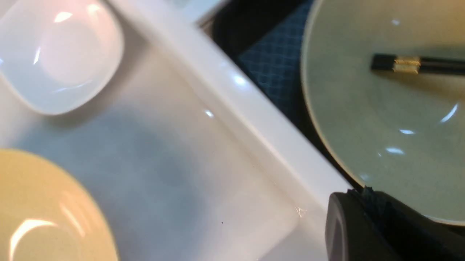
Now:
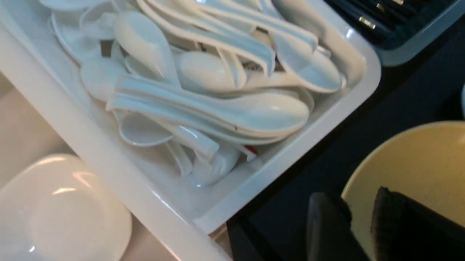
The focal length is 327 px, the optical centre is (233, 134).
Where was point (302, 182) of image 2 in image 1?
[298, 19]
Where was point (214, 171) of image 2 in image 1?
out of view
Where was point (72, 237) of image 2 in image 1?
[74, 59]
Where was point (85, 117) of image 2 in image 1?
out of view
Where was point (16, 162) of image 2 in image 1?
out of view
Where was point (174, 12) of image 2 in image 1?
out of view
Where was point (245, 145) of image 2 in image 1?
out of view
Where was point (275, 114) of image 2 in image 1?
out of view
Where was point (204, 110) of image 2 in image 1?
out of view
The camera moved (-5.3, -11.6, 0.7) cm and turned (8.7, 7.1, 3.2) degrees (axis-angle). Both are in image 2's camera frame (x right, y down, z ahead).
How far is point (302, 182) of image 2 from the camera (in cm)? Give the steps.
Same point in image 1: (298, 19)
Lens distortion: small
With the camera's turn undone = (298, 19) rotated by (-8.7, -7.1, -3.2) degrees = (250, 72)
Disparity in y = 72 - 182 = -110 px
Pixels from centre = 72 - 134 = -62 px
Depth = (focal length * move down - pixels from centre * move ahead) / disparity = (327 * (-11.6) - (-62) * 0.7) / (-110) = (-3793.2 - (-43.4)) / (-110) = -3749.8 / (-110) = 34.1 cm
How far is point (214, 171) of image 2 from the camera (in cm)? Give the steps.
Same point in image 1: out of view, so can't triangulate
Depth: about 28.7 cm
